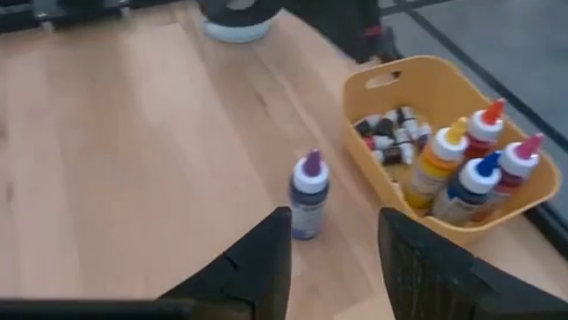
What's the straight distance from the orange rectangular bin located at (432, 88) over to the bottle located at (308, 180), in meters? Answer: 0.24 m
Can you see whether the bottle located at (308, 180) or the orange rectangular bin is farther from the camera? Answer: the orange rectangular bin
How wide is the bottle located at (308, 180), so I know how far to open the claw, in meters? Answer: 0.03 m
